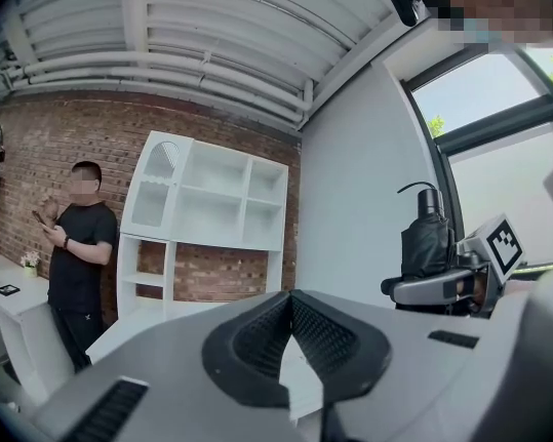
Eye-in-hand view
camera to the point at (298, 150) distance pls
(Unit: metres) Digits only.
1.622
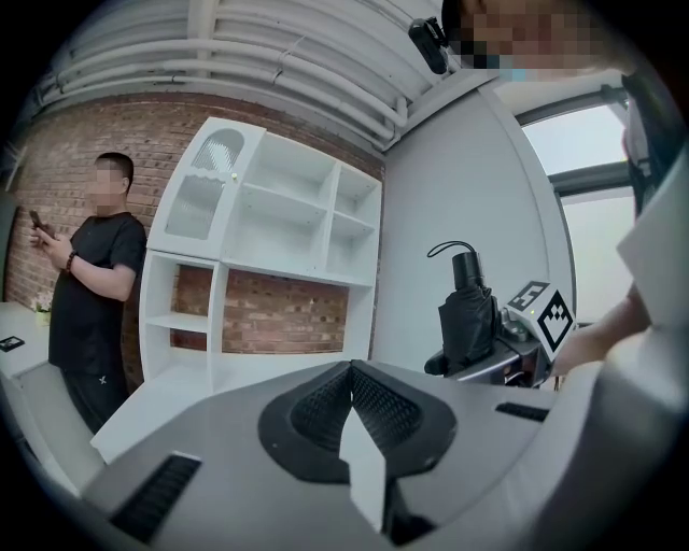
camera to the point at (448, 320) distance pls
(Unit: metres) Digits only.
0.188
